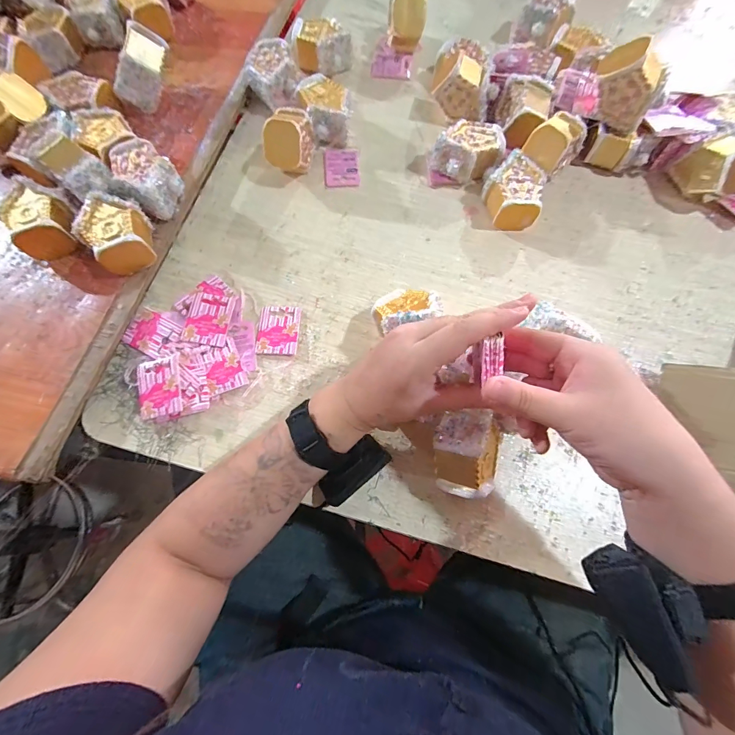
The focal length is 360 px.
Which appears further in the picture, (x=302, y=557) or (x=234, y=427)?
(x=302, y=557)

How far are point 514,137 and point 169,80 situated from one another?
488 mm

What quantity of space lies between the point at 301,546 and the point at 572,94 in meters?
0.67

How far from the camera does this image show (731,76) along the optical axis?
0.57m

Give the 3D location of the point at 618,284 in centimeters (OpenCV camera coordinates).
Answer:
(30.1, -10.0, 43.7)

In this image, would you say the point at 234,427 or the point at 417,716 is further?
the point at 234,427

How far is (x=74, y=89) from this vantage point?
463 mm

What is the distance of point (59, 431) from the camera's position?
0.35 meters

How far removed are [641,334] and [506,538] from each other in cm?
28.2

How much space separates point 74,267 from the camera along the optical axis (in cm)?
41.4

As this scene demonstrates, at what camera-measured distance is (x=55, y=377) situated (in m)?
0.37

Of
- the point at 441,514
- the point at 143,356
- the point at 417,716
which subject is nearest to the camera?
the point at 417,716

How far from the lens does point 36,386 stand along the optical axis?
1.192ft

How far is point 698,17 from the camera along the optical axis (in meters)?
0.60

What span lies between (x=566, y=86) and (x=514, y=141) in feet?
0.35

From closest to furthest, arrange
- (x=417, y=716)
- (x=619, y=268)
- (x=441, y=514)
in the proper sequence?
(x=417, y=716), (x=441, y=514), (x=619, y=268)

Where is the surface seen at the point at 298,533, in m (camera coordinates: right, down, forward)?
(-0.088, 0.213, 0.468)

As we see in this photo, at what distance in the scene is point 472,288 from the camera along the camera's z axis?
17.09 inches

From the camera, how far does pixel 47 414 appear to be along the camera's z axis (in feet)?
1.17

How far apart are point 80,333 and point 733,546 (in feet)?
1.81

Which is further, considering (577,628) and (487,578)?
(487,578)

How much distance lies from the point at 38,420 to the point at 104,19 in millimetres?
573

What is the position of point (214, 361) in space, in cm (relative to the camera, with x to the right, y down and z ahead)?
(-16.5, -0.6, 39.3)
